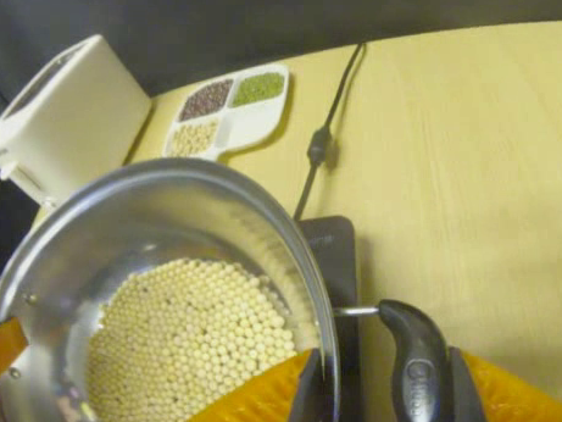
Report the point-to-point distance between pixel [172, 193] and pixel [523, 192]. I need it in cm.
26.9
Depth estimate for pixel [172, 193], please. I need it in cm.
23.5
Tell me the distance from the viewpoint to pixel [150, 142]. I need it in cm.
51.1
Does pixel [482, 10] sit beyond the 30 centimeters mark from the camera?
Yep.
